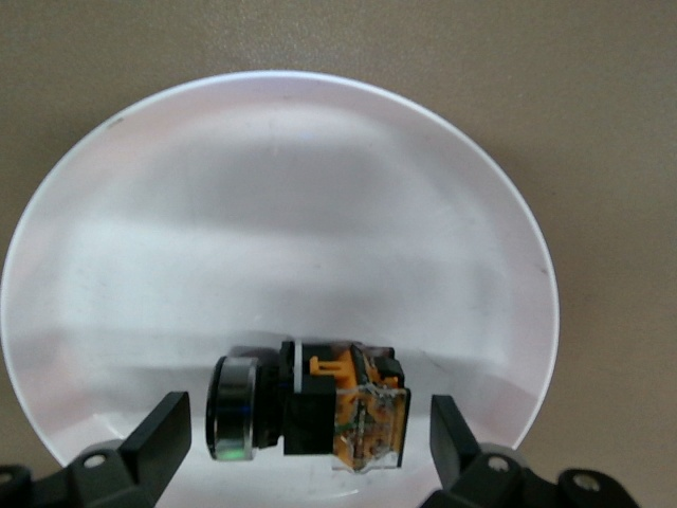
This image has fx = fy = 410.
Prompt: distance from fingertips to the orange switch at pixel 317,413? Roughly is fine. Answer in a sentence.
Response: The Euclidean distance from the gripper fingertips to the orange switch at pixel 317,413 is 0.03m.

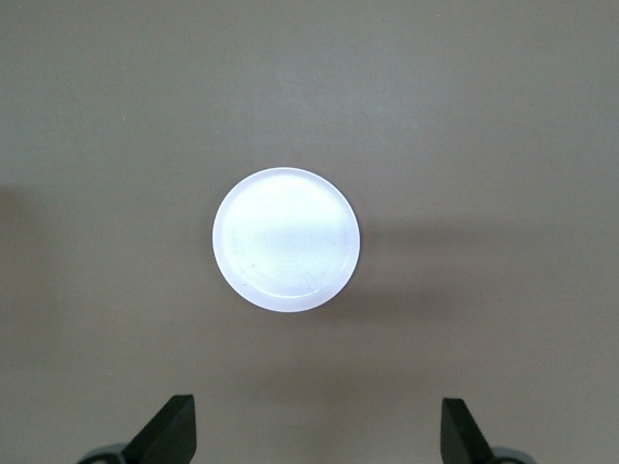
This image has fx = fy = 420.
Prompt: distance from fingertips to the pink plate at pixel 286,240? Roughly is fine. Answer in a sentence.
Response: The Euclidean distance from the gripper fingertips to the pink plate at pixel 286,240 is 0.40m.

